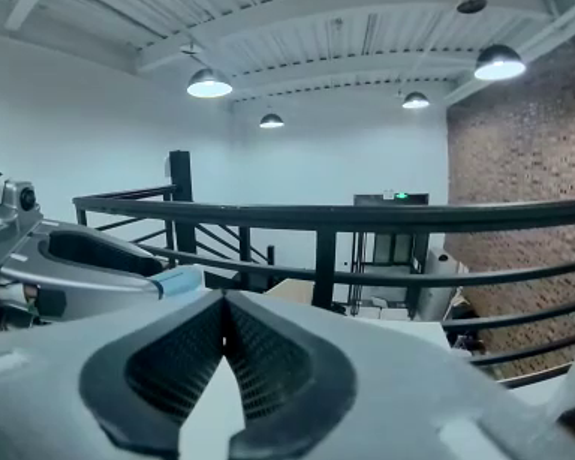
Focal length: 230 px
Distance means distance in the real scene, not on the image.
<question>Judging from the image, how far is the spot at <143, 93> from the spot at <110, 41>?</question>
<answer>1.01 meters.</answer>
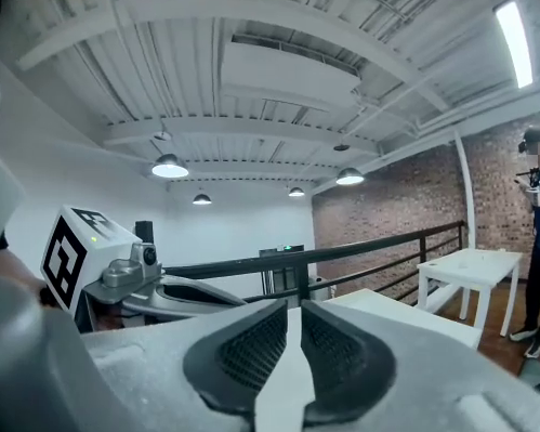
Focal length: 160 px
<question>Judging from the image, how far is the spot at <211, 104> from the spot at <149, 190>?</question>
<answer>3.48 meters.</answer>
